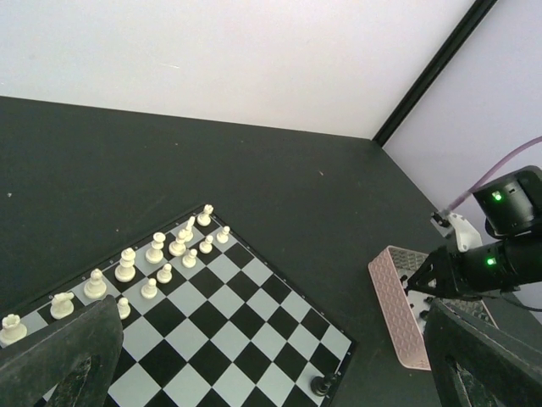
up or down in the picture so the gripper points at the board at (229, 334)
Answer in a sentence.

In the gripper's camera frame, the direction toward the board at (229, 334) is down.

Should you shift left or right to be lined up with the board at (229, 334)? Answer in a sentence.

The board at (229, 334) is positioned to the gripper's left.

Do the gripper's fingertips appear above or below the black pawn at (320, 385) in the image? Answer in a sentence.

In the image, the gripper's fingertips are above the black pawn at (320, 385).

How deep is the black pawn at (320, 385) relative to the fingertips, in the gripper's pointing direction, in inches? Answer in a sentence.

Along the gripper's pointing direction, the black pawn at (320, 385) lies ahead of the fingertips by 6.3 inches.

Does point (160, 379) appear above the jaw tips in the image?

No.

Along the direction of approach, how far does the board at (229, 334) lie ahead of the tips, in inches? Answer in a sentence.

Along the tool axis, the board at (229, 334) sits beyond the tool tip by 7.2 inches.

